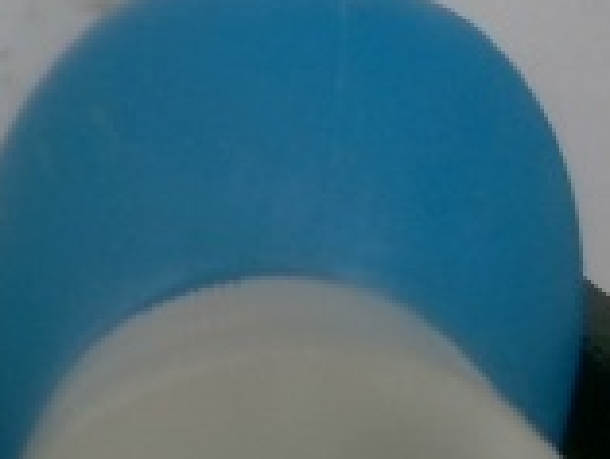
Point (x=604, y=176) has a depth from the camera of 319 mm.
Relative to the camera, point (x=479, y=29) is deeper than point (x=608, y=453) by 211 mm.
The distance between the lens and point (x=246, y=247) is 72 mm.
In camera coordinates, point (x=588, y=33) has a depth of 309 mm.
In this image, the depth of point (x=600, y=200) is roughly 321 mm.
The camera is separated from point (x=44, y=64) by 274 mm.
